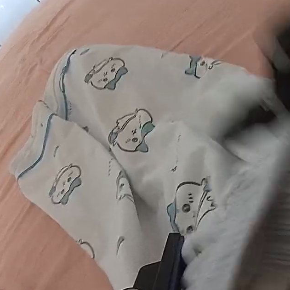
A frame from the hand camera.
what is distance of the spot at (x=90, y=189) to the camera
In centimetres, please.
about 23.4 cm

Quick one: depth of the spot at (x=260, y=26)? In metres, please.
about 0.254 m

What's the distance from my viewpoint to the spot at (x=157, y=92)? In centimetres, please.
about 22.4 cm

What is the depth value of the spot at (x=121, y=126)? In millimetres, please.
about 233 mm

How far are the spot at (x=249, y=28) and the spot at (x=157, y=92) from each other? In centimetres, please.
about 12.9 cm

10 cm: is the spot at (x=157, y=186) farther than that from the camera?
yep

